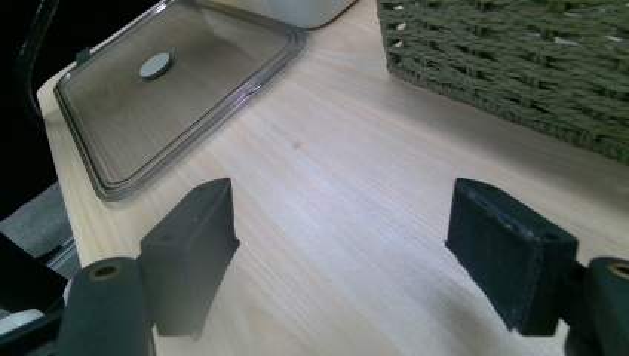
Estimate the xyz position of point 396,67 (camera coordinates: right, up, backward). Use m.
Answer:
(0.052, 0.069, -0.202)

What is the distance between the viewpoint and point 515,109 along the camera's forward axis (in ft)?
0.505

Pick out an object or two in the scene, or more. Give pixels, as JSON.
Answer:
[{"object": "clear lid", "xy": [201, 82]}]

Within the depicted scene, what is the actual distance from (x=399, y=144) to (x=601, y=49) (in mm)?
88

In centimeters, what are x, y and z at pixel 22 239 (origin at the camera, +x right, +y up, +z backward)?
(-120.8, -26.0, -132.8)

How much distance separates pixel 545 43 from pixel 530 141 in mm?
47

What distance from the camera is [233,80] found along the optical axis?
0.885 feet

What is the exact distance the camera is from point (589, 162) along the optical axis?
0.454ft

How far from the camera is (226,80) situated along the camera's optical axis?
10.77 inches

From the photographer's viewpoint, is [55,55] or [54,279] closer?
[54,279]

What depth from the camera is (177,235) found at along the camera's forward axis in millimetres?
69

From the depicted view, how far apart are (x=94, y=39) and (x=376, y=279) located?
51.36 inches

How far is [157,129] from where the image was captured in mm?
266

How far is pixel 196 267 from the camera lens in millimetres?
71

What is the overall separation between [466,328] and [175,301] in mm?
104

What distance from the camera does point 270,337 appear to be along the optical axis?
141 millimetres

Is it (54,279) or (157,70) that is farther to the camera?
(54,279)

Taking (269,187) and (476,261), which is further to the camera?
(269,187)
